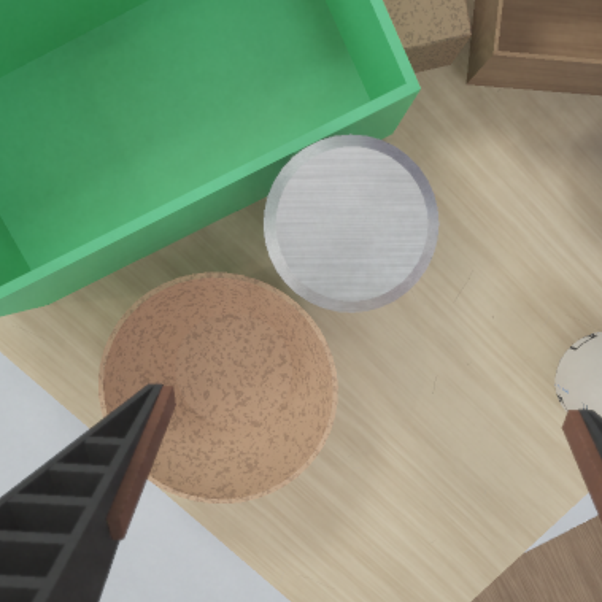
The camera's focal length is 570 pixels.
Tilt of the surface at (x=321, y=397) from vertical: 22 deg
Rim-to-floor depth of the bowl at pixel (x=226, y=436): 43 millimeters
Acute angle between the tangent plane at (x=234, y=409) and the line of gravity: 90 deg
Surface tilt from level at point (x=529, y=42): 0 deg
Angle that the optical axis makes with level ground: 83 deg
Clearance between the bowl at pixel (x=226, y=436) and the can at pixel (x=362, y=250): 12 millimeters
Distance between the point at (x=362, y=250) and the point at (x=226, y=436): 173 millimeters
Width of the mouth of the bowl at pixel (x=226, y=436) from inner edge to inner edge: 106 millimeters
